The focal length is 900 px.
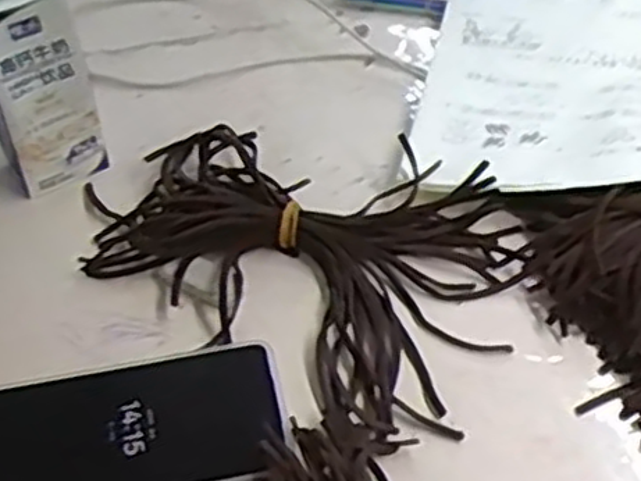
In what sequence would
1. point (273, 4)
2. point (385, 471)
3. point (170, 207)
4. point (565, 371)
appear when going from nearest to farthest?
1. point (385, 471)
2. point (565, 371)
3. point (170, 207)
4. point (273, 4)

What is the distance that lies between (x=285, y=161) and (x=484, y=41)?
0.558 ft

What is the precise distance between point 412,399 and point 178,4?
377 mm

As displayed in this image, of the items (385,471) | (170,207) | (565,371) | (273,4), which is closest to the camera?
(385,471)

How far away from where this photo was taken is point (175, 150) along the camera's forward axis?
559mm

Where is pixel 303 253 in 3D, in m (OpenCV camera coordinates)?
(-0.010, 0.008, 0.513)

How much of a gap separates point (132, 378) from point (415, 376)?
143mm

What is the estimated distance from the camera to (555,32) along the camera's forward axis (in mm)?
616

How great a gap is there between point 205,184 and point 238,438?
0.535 ft

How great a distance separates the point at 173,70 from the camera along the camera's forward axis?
633 mm

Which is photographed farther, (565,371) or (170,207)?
(170,207)

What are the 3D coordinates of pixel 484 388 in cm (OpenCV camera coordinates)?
(8.2, 7.4, 45.4)

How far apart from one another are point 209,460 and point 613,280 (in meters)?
0.220

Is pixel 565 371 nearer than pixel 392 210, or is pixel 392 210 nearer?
pixel 565 371

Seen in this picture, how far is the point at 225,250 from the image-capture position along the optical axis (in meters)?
0.504

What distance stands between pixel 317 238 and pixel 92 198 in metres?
0.145

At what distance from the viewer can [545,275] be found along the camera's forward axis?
483mm

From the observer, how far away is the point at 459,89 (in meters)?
0.585

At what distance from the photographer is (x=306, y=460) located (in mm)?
420

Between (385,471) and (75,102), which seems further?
(75,102)

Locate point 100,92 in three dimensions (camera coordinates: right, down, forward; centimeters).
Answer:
(-14.8, -10.0, 60.5)

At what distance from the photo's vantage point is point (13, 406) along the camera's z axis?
0.446 meters

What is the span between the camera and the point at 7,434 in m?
0.433
